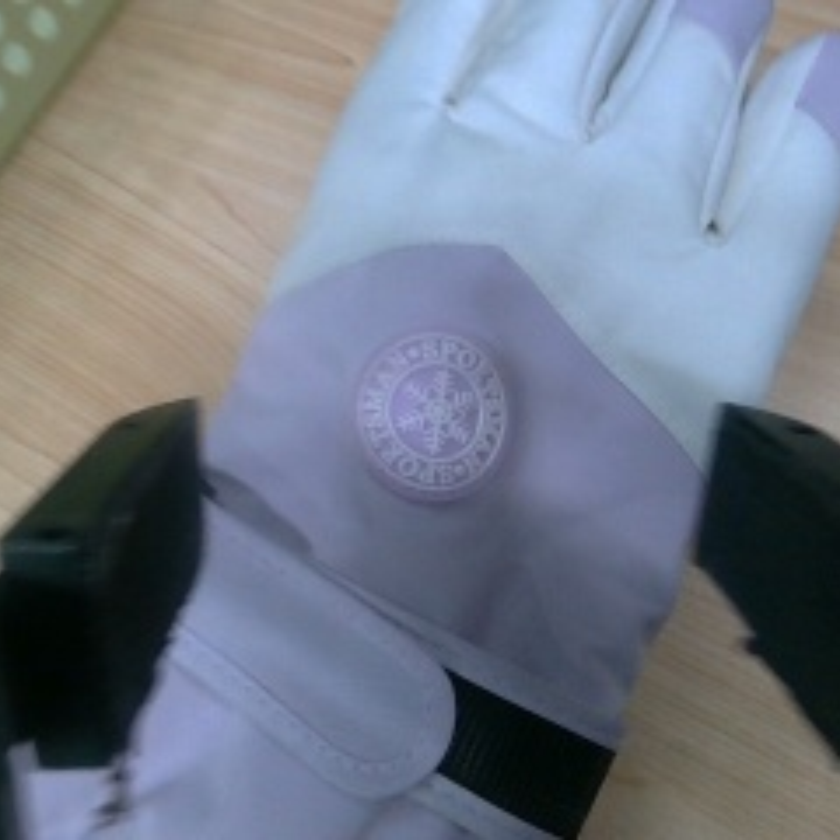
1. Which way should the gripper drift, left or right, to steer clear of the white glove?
Left.
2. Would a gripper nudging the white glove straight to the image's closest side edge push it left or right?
Right.
